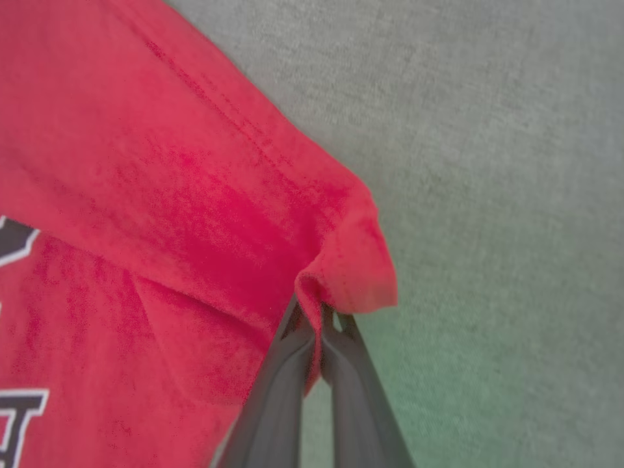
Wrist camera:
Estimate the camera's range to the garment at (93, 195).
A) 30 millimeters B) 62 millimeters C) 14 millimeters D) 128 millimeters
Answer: D
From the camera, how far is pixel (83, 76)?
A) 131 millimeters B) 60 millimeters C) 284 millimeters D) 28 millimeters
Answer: A
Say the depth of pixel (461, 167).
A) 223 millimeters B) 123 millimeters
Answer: B
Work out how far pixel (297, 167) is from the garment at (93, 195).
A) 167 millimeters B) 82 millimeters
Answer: B
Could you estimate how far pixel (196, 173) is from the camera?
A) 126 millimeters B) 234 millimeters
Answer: A
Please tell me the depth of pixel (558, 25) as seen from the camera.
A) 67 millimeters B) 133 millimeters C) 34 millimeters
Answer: B
